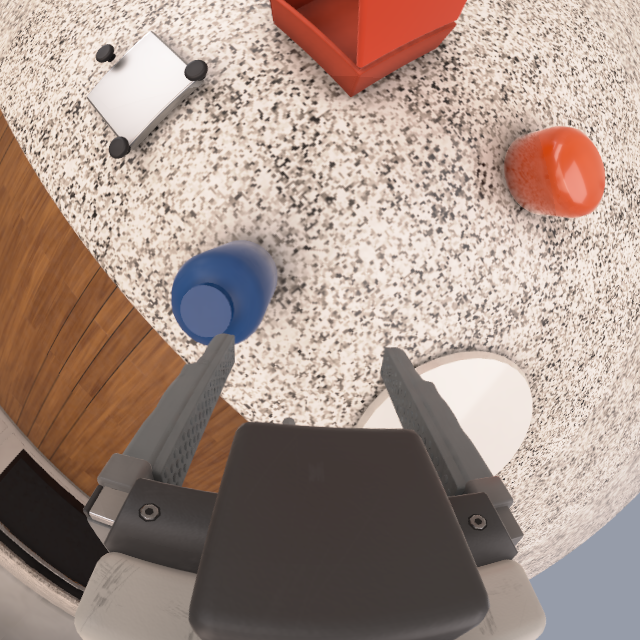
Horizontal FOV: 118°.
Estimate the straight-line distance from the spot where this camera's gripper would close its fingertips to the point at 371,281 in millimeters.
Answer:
154

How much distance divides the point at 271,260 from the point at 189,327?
0.369ft

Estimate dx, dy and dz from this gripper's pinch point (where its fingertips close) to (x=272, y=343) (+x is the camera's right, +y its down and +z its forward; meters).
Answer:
(-0.043, 0.005, 0.149)

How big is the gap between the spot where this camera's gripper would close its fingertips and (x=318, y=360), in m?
0.159

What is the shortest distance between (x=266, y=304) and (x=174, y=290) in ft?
0.215

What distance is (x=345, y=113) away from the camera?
0.244m

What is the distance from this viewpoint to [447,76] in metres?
0.229

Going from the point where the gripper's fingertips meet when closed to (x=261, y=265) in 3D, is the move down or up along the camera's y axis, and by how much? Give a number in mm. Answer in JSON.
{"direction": "up", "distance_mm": 60}

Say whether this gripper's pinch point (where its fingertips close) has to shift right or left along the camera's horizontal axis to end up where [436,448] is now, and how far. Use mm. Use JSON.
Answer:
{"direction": "right", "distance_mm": 44}

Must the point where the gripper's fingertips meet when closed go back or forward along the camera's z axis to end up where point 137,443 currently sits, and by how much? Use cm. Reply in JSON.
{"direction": "back", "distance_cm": 9.2}

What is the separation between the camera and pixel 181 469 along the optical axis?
3.23 inches

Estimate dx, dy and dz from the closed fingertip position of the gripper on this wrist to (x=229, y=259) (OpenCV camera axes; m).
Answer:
(-0.053, -0.058, 0.025)

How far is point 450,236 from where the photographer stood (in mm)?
286

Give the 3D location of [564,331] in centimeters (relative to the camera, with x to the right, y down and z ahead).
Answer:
(32.7, 1.5, 32.7)

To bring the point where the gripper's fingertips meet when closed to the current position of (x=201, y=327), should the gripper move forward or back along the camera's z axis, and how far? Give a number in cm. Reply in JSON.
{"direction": "forward", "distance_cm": 2.0}

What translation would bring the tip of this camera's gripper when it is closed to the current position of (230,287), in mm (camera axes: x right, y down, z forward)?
(-50, -39, 22)

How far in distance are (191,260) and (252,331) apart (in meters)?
0.064

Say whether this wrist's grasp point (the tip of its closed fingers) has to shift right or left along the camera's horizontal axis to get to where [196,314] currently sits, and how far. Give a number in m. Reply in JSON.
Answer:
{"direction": "left", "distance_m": 0.071}

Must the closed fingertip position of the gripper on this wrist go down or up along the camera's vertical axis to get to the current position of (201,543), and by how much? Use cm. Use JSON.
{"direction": "down", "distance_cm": 2.1}

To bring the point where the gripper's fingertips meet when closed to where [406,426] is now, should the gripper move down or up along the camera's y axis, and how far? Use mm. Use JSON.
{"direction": "down", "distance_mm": 25}
